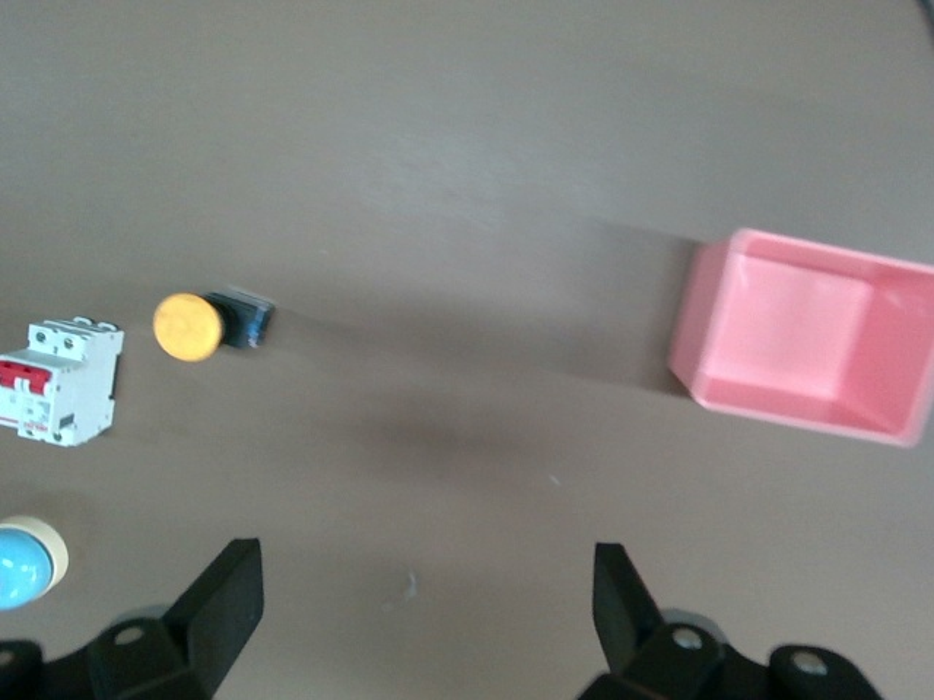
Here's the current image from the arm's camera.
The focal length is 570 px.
Shift the hand to face the yellow button at pixel (191, 325): how much over and up or down? [centimetres] Roughly is fine. Answer in JSON. Use signs: + is left and down.

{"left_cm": 15, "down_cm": -6}

Shift the hand to face the pink-red box at pixel (806, 337): how much over and up or down? [centimetres] Roughly is fine. Answer in JSON. Use signs: + is left and down.

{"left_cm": -26, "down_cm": -4}

What forward distance along the gripper's pointing direction separates the fingertips from the pink-red box at pixel (806, 337)? [centimetres] Roughly is fine. Answer in JSON.

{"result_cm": 25}

